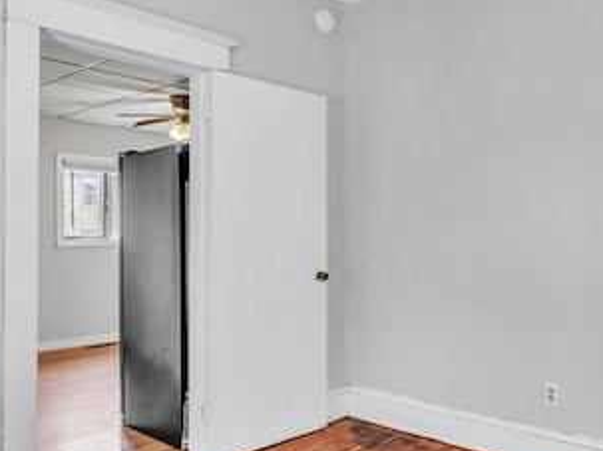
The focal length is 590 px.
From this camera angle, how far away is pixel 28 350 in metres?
2.76

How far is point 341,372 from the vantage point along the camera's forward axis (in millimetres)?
3978

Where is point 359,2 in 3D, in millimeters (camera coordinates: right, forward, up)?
(404, 3936, 1487)

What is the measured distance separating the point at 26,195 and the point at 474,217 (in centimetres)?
217

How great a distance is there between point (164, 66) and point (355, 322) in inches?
76.7

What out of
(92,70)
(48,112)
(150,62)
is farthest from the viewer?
(48,112)

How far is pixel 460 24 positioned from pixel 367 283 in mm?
1734

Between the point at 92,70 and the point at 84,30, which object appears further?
the point at 92,70

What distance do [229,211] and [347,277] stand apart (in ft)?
3.46

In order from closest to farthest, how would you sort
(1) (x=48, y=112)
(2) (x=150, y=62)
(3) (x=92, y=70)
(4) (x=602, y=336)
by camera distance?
1. (4) (x=602, y=336)
2. (2) (x=150, y=62)
3. (3) (x=92, y=70)
4. (1) (x=48, y=112)

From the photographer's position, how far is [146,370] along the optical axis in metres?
4.03

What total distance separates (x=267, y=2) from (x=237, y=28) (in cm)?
29

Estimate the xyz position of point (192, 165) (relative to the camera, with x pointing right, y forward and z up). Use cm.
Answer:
(-57, 343, 33)

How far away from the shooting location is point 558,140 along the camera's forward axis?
9.38 ft

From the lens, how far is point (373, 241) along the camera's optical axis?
12.6ft

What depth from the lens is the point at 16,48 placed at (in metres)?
2.73

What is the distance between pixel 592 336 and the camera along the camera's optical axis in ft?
8.90

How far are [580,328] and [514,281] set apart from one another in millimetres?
443

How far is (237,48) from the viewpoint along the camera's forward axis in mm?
3472

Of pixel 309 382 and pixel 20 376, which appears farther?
pixel 309 382

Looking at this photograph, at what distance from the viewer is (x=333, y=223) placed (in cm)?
398

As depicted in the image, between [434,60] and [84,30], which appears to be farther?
[434,60]

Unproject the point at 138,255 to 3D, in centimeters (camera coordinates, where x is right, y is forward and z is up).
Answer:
(-102, 417, -20)
